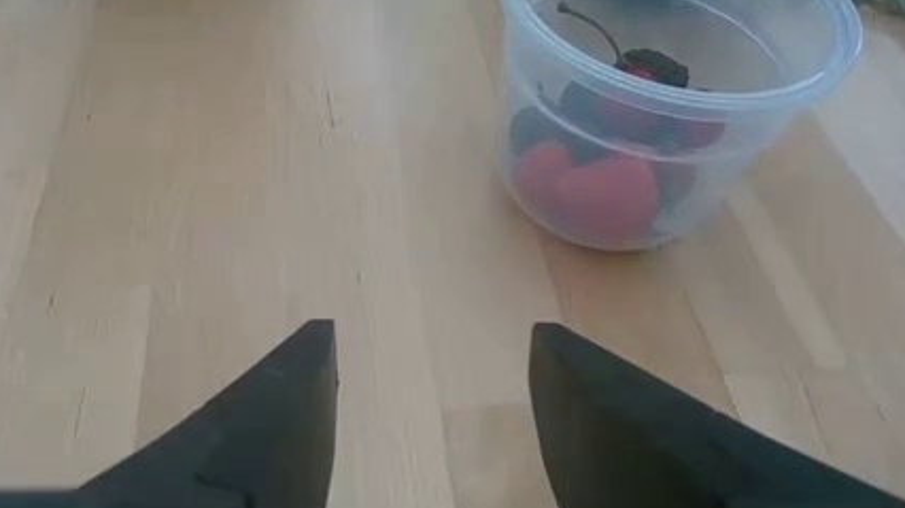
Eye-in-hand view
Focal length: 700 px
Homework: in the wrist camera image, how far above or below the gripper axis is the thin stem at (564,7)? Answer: 5.3cm up.
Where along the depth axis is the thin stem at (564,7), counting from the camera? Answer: Around 25.3cm.
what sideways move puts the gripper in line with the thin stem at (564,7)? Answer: 6.2cm right.
